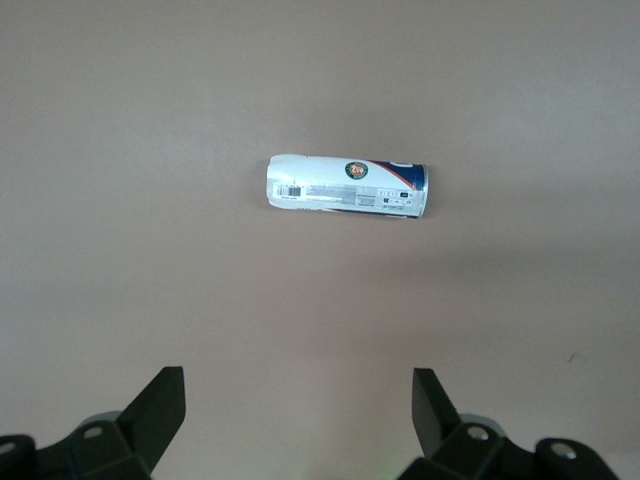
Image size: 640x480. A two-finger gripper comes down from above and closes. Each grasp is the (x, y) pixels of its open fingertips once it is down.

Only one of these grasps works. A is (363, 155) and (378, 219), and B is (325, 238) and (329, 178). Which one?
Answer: A

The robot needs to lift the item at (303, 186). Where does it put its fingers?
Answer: [[343, 218], [349, 151]]

